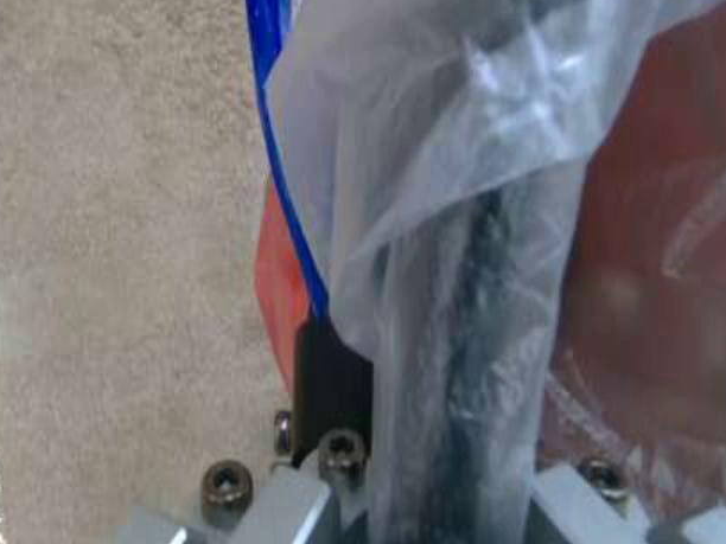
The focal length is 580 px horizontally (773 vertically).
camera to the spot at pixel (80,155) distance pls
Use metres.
0.384 m
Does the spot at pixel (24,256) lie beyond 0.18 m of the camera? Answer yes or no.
yes
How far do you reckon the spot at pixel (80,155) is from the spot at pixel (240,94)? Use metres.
0.118 m
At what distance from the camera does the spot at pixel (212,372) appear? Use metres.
0.407 m
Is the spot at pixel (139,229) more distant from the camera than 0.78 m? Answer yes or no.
no
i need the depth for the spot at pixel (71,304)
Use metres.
0.376 m
